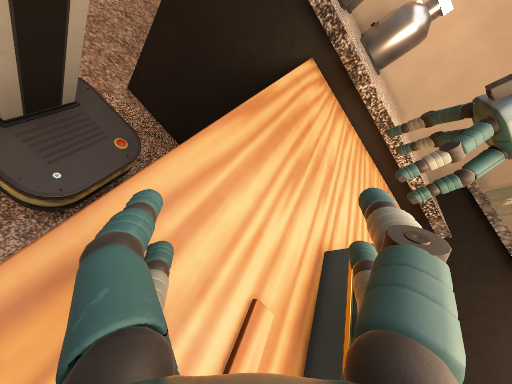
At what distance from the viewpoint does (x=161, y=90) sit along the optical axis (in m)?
1.10

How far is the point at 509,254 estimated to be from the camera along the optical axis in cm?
104.0

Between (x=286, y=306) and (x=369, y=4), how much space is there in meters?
2.44

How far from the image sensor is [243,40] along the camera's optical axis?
2.636 feet

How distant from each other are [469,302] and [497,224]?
1.629ft

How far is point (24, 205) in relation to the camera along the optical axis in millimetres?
680

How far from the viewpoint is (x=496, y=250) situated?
112.1cm

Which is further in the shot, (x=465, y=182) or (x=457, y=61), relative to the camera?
(x=457, y=61)

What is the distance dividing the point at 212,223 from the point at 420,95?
255.5cm

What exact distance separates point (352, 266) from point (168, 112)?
4.300ft

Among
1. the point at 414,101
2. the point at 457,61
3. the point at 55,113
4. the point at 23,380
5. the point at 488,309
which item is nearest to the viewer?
the point at 23,380

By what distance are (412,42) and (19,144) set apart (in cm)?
179.6

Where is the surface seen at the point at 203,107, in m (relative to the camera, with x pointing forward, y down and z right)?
(1.064, -0.453, -0.281)

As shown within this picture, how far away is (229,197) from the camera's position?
0.23 metres

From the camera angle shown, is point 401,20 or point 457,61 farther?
point 457,61

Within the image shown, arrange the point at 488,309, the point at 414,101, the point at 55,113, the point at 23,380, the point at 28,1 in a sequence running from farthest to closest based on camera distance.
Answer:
the point at 414,101 → the point at 488,309 → the point at 55,113 → the point at 28,1 → the point at 23,380

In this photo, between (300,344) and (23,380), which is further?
(300,344)

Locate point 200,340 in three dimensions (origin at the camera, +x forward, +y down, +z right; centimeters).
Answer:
(16.0, 12.0, -4.5)

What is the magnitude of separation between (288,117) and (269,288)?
335mm

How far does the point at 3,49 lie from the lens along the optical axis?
0.44 meters

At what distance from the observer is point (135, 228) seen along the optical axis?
3.14 inches

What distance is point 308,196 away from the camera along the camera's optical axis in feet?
1.20

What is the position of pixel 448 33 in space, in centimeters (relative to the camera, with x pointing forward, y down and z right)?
(162.0, -129.3, 157.0)
